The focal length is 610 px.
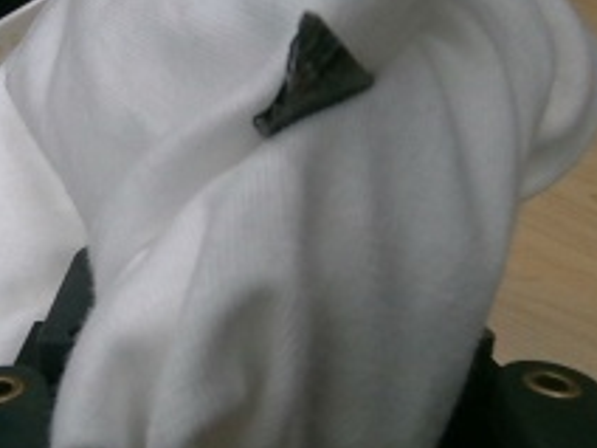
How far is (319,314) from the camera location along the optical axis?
0.065 m

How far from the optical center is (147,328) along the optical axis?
5.9cm

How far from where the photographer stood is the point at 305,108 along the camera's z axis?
0.062m

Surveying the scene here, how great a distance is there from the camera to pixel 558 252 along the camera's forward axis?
0.309 meters

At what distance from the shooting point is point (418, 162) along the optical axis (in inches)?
2.62

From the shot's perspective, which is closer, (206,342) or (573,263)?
(206,342)

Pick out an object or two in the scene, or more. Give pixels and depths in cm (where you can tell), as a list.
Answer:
- small dark triangular tag (308,74)
- cloth (319,252): 6.3 cm

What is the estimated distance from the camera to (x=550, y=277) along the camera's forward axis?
0.300 meters

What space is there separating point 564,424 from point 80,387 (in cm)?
5.0

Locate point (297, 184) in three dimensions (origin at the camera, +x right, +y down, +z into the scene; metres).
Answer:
(0.000, -0.004, 0.061)

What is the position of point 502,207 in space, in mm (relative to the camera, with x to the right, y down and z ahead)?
(21, -2, 70)

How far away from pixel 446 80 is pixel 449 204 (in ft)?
0.044

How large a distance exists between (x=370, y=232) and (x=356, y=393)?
0.058ft

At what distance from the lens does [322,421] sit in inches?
2.68

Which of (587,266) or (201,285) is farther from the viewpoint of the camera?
(587,266)

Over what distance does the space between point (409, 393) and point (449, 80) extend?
1.34 inches

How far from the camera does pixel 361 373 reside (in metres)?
0.068
